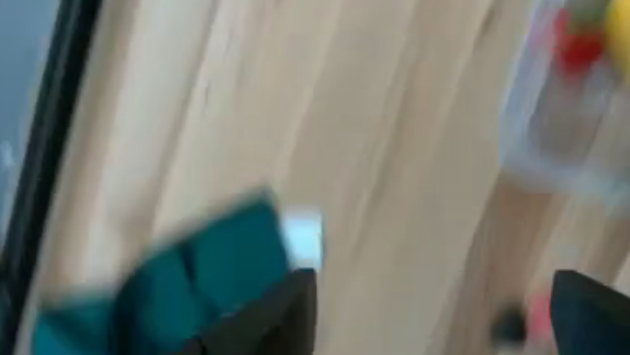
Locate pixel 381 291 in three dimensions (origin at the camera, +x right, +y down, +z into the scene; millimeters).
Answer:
(45, 77, 354)

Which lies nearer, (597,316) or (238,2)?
(597,316)

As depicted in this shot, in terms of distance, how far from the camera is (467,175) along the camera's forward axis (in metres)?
0.327

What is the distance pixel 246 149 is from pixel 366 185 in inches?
3.64

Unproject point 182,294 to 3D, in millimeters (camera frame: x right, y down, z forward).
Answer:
(-95, 86, 405)

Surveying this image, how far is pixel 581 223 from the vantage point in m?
0.299

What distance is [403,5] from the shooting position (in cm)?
33.8

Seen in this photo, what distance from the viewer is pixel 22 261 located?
47.3 centimetres

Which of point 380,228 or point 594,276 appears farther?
point 380,228

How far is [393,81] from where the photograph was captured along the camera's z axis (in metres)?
0.343

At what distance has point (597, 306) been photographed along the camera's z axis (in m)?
0.081

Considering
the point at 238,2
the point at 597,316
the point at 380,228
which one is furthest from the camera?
the point at 238,2

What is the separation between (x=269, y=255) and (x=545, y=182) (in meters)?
0.193

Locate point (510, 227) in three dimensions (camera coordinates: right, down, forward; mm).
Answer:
(121, 30, 317)

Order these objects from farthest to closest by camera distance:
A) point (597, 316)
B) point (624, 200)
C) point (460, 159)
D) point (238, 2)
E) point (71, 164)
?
point (71, 164), point (238, 2), point (460, 159), point (624, 200), point (597, 316)

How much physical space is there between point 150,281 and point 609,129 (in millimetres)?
335

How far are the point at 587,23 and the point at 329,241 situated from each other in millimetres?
212

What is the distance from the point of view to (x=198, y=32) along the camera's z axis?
0.399m

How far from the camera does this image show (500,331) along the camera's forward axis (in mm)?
316

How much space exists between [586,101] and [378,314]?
7.47 inches

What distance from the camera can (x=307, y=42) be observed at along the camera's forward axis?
1.201ft

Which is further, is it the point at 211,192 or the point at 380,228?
the point at 211,192

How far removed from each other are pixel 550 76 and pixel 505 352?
0.569 ft
